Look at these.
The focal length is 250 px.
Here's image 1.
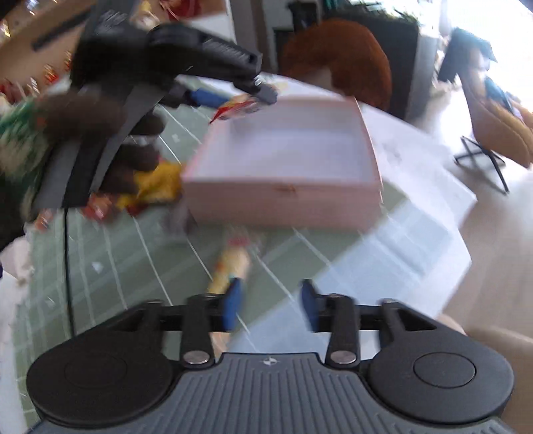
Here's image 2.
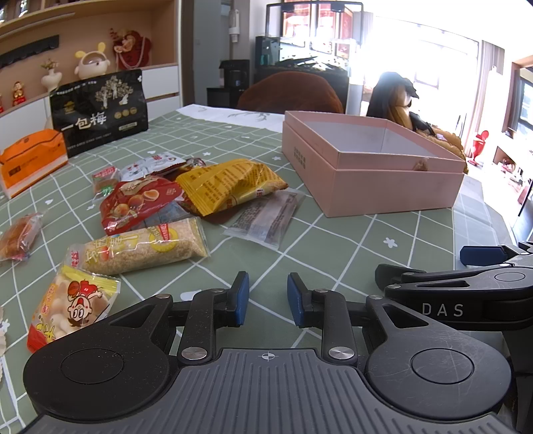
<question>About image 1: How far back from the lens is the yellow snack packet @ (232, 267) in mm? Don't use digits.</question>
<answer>Two hundred thirty-three millimetres.</answer>
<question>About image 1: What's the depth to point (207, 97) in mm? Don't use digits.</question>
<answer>Two hundred twenty-four millimetres.</answer>
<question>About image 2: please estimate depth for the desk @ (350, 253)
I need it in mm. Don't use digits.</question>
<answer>One hundred ninety-seven millimetres.</answer>
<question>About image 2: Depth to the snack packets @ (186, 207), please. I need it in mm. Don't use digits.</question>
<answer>Two hundred twenty-nine millimetres.</answer>
